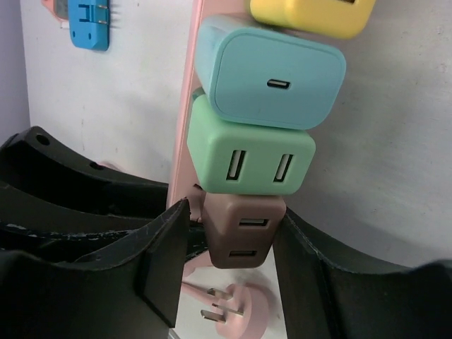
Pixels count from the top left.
> Is the list [the brown USB plug at (241, 222), the yellow charger] already sorted by image x from smallest to largest, with x growing rightward?
Yes.
> If a scanner swept across the photo starting from its right edge, which would it reach first, the yellow charger or the brown USB plug at (241, 222)?
The yellow charger.
> Suppose a lens blur is added that grows stronger with distance from the camera. Which of the pink plug at (239, 313) or the brown USB plug at (241, 222) would be less blurred?
The brown USB plug.
